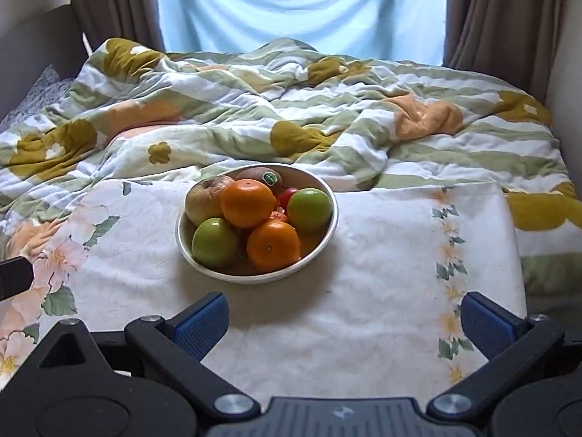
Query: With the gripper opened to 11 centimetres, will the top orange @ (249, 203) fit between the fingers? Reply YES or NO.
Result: YES
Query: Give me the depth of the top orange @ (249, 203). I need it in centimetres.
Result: Approximately 38.5 centimetres
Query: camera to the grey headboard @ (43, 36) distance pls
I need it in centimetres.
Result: Approximately 109.5 centimetres
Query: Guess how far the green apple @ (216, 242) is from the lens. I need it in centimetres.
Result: Approximately 37.9 centimetres
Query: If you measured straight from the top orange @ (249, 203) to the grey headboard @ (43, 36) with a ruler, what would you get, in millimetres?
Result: Approximately 1569 millimetres
